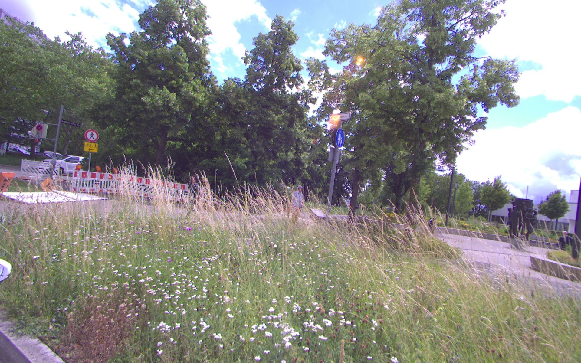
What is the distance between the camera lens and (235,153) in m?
17.9

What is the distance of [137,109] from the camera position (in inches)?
616

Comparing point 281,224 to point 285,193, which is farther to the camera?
point 285,193

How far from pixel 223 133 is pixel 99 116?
787 centimetres

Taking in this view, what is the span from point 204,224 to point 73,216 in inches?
83.0

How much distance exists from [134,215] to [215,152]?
13632mm

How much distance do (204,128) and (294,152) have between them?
17.9 ft

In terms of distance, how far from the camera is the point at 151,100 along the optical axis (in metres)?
14.5

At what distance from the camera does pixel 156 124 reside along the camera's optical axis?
1597 centimetres

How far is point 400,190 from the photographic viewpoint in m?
27.9

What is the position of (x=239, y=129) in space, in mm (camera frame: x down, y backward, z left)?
(-3332, -17113, 2986)

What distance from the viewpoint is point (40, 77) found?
29457 millimetres

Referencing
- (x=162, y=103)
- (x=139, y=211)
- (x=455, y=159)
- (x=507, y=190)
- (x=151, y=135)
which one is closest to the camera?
(x=139, y=211)

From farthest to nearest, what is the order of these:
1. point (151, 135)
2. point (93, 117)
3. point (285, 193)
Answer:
point (285, 193) > point (151, 135) > point (93, 117)

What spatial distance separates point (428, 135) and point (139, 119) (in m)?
16.4

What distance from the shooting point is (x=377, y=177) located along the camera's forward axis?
692 inches

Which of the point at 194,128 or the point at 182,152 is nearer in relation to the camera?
the point at 194,128

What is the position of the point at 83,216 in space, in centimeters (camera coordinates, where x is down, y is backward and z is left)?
(41, -486, 340)

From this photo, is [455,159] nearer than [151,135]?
Yes

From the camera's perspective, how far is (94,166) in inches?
736

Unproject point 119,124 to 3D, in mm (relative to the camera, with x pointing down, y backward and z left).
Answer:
(-4024, -19187, 11046)

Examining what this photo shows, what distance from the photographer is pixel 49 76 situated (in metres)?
27.9

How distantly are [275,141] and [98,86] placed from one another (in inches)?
448
